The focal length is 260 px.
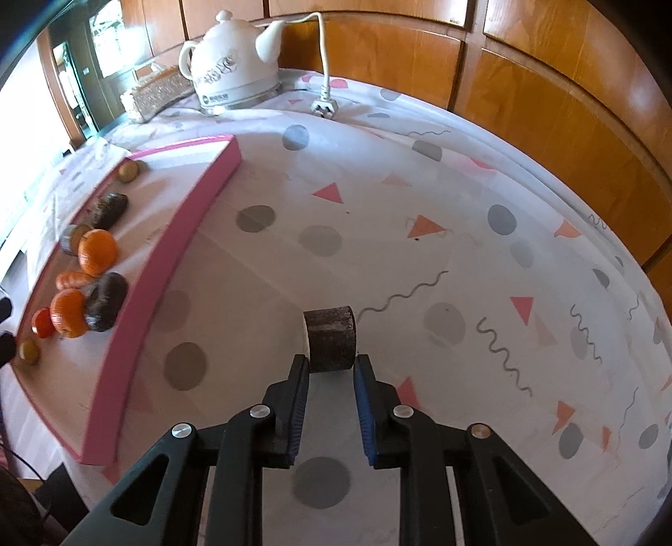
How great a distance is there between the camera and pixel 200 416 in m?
0.123

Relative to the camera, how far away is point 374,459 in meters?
0.065

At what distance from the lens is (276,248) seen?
179 millimetres

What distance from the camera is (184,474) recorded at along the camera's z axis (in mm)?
49

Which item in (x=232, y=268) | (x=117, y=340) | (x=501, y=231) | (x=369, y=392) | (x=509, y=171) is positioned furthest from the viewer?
(x=509, y=171)

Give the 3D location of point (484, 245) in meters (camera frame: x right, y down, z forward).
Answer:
(0.130, -0.041, 0.188)

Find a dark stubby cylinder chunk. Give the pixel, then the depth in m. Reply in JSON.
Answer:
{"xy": [330, 338], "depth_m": 0.121}

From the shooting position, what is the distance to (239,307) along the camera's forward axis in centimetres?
15.7

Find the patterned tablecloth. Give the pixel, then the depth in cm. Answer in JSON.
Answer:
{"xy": [420, 260], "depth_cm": 18.0}

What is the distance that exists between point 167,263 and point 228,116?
279mm

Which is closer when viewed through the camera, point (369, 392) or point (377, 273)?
point (369, 392)

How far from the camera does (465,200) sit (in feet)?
0.672

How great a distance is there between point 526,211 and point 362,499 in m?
0.267

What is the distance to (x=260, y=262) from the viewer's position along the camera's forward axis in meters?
0.173

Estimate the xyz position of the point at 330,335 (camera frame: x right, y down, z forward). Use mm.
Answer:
(0, 20, 121)

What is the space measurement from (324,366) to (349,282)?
0.209 ft

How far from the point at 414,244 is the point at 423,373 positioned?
3.79 inches

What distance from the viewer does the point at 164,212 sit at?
19.8 centimetres

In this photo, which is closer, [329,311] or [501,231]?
[329,311]
